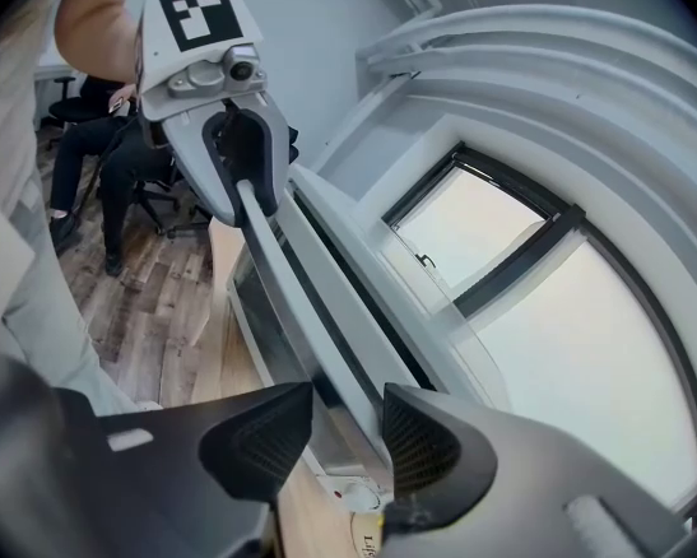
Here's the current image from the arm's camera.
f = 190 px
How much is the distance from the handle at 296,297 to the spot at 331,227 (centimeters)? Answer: 9.7
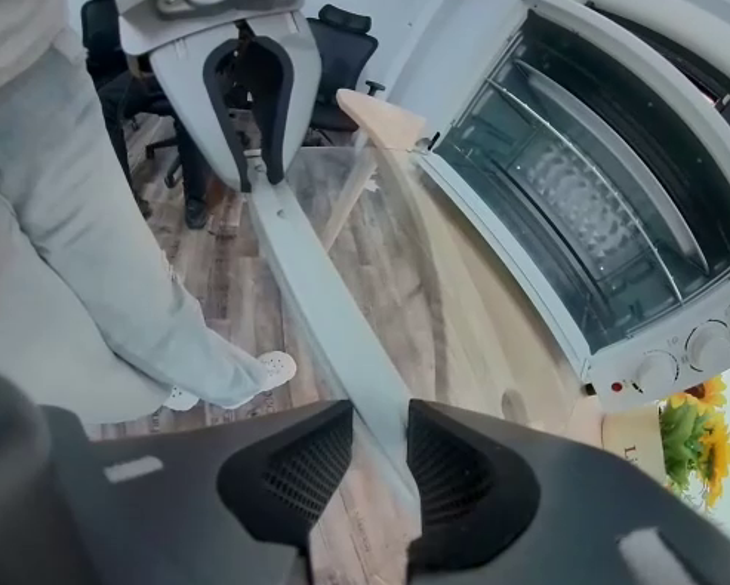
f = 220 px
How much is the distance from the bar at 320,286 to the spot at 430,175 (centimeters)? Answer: 24.5
